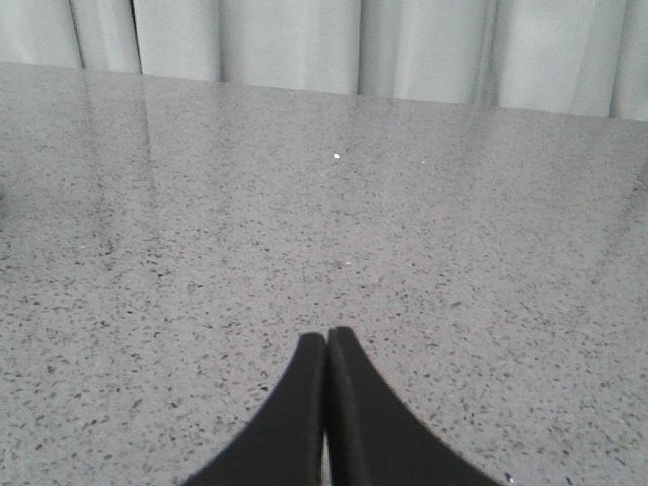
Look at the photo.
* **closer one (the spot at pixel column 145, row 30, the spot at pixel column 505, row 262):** the spot at pixel column 505, row 262
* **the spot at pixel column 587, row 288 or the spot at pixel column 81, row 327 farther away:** the spot at pixel column 587, row 288
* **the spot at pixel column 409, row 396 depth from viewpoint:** 19.6 cm
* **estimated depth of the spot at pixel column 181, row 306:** 23.5 cm
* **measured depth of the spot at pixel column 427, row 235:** 30.8 cm
